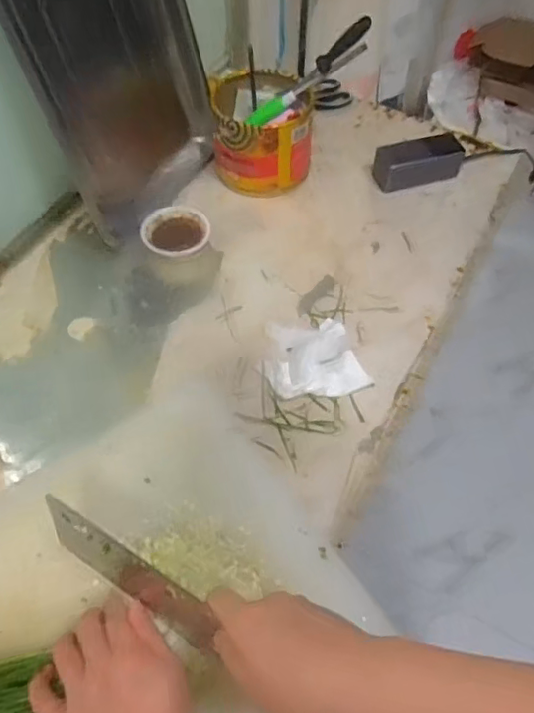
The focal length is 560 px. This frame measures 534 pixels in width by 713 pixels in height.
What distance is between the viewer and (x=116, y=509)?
1.742 ft

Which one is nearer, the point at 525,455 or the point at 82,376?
the point at 82,376

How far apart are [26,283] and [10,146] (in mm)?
167

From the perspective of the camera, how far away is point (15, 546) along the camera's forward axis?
0.53 m

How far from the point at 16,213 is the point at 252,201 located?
31.7 centimetres

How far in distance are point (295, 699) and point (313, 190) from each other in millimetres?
674

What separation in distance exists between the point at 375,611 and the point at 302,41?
1.02 meters

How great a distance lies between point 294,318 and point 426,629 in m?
0.88

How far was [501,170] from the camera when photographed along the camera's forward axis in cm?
85.8

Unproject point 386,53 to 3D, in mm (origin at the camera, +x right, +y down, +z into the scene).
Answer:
(327, -830, 1541)

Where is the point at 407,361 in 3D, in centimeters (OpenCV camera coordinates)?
(16.5, 0.6, 66.3)

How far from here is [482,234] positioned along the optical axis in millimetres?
792

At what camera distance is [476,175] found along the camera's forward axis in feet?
2.79

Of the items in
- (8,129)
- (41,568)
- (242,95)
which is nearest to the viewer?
(41,568)

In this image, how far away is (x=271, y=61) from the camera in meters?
1.01

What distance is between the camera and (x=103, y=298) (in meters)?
0.71

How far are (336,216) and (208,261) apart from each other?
0.658 ft

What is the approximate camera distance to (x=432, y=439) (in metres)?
1.69

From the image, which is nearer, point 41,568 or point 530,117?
point 41,568

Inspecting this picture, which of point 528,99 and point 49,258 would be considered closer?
point 49,258

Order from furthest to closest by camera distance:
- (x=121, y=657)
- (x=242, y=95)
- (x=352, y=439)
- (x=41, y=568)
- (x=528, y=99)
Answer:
(x=528, y=99), (x=242, y=95), (x=352, y=439), (x=41, y=568), (x=121, y=657)

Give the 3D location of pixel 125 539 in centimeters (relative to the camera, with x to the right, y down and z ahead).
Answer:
(-13.0, 16.8, 51.7)

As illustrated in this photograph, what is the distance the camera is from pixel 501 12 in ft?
5.58
